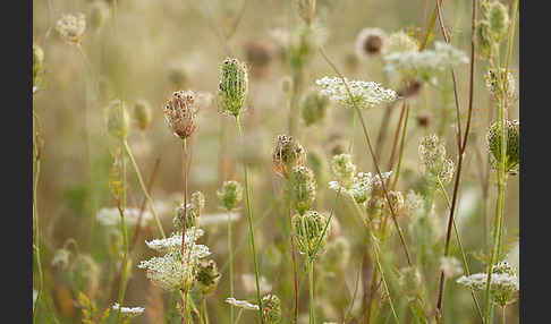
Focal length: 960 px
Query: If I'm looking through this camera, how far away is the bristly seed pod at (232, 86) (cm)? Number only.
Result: 89.4
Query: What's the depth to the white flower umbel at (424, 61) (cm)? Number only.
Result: 82.2
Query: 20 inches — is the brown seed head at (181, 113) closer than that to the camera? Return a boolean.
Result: false
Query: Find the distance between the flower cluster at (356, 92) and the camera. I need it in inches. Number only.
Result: 35.0
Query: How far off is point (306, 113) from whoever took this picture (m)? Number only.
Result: 1.153
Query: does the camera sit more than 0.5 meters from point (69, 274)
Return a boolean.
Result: true
